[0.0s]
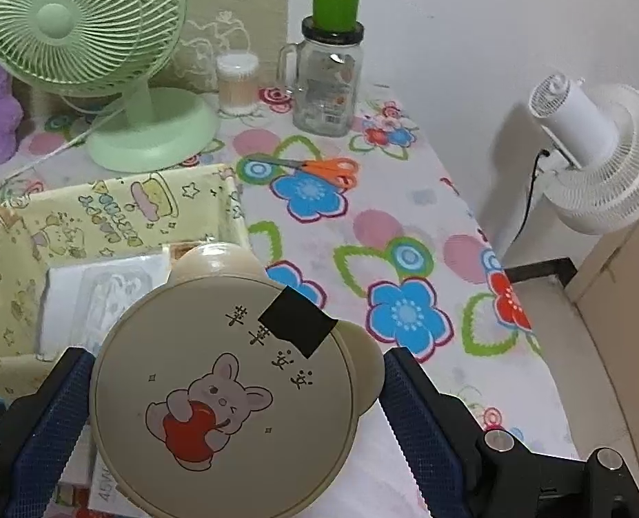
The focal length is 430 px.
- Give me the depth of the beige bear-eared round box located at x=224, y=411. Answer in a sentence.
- The beige bear-eared round box located at x=224, y=411 has a depth from the camera of 4.1 in.
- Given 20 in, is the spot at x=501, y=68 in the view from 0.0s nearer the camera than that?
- no
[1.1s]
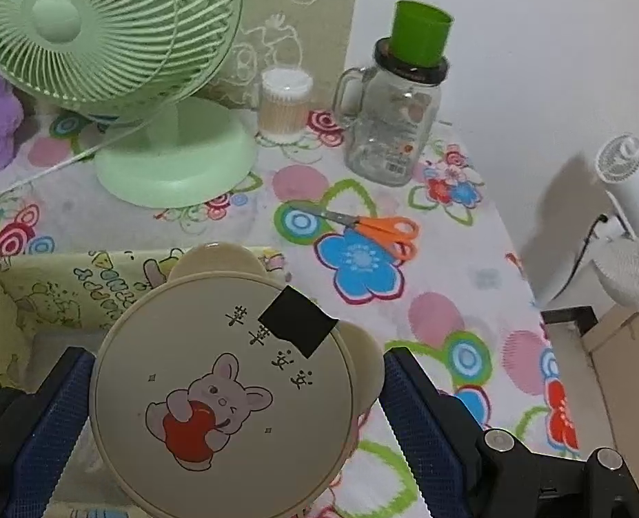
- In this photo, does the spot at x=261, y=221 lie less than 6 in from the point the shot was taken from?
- no
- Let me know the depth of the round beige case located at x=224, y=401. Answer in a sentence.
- The round beige case located at x=224, y=401 lies at roughly 4.1 in from the camera.
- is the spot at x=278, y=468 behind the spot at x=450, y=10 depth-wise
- no
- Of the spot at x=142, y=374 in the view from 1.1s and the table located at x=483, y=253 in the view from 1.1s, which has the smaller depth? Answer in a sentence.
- Depth-wise, of the spot at x=142, y=374 in the view from 1.1s and the table located at x=483, y=253 in the view from 1.1s, the nearer is the spot at x=142, y=374 in the view from 1.1s.
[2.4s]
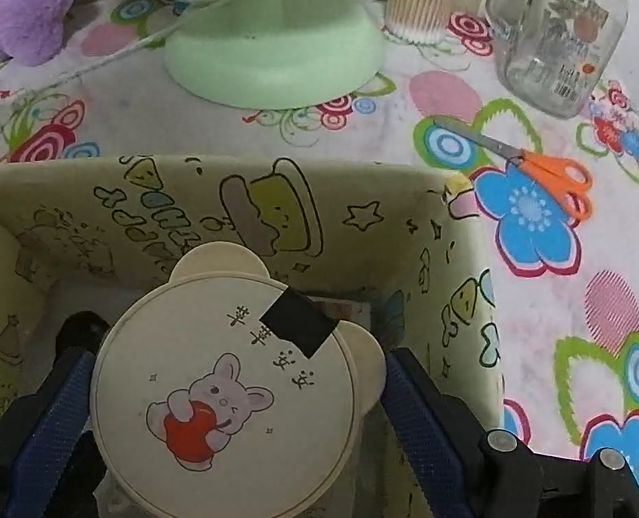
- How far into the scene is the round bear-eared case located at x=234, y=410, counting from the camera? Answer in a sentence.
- Measured from the camera, the round bear-eared case located at x=234, y=410 is 4.1 in away.
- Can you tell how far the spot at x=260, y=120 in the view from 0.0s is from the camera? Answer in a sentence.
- The range from the camera to the spot at x=260, y=120 in the view from 0.0s is 20.9 in.
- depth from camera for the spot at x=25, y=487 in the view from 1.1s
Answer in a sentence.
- Looking through the camera, the spot at x=25, y=487 in the view from 1.1s is about 2.3 in away.
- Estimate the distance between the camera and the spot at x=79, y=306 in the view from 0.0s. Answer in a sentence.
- As far as I can tell, the spot at x=79, y=306 in the view from 0.0s is 12.7 in from the camera.
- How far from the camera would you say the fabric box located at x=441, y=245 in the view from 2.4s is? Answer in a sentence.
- Seen from the camera, the fabric box located at x=441, y=245 in the view from 2.4s lies at a depth of 5.3 in.
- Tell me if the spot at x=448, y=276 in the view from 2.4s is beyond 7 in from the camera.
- no
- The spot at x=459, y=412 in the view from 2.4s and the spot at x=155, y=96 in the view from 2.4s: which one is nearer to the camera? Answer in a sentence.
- Between the spot at x=155, y=96 in the view from 2.4s and the spot at x=459, y=412 in the view from 2.4s, the nearer to the camera turns out to be the spot at x=459, y=412 in the view from 2.4s.
